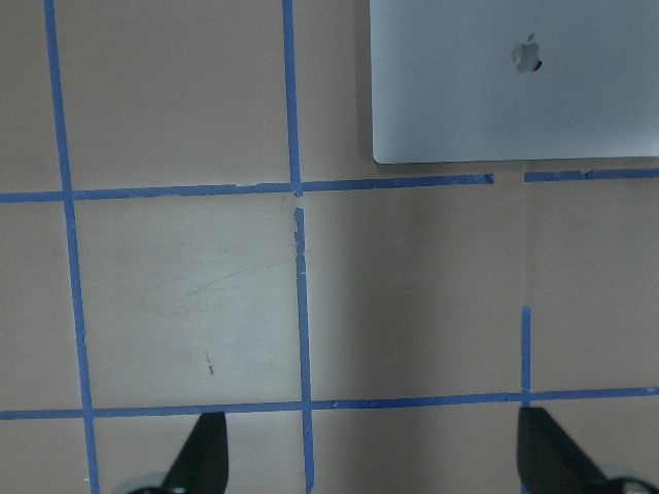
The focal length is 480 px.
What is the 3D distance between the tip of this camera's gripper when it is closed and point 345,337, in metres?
0.361

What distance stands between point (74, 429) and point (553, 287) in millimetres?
549

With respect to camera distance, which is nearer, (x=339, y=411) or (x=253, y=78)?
(x=253, y=78)

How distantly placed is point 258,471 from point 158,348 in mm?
179

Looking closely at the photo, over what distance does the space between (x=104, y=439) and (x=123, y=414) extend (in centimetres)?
3.7

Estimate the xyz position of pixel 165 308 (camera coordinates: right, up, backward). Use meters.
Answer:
(-0.180, -0.064, -0.516)

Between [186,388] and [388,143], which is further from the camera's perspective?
[186,388]

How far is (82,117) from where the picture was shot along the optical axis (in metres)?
0.492

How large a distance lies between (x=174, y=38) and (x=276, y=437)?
0.438 meters

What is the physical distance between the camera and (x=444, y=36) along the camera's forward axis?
1.560 ft

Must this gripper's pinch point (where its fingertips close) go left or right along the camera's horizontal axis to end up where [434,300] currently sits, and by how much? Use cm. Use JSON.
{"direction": "right", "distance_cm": 9.7}

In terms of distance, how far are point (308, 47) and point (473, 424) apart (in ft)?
1.446

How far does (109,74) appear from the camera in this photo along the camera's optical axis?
1.599 feet

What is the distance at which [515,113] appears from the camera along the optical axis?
0.485 m

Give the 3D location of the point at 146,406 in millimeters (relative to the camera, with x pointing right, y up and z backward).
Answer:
(-205, -174, -528)

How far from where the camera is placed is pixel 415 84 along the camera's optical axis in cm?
48.1

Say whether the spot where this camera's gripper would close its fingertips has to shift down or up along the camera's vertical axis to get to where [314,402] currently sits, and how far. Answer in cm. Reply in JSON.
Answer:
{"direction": "down", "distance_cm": 11.3}

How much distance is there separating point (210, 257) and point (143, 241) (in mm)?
73

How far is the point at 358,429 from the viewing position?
0.531 m

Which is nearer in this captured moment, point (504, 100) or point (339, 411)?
point (504, 100)

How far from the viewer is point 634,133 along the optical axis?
48.8 centimetres

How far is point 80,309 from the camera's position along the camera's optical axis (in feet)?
1.691

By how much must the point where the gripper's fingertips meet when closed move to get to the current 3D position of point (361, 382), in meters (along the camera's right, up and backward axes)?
(0.020, -0.089, -0.365)

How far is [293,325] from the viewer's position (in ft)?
1.700

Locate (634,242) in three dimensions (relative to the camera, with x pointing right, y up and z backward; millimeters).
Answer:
(323, 7, -508)
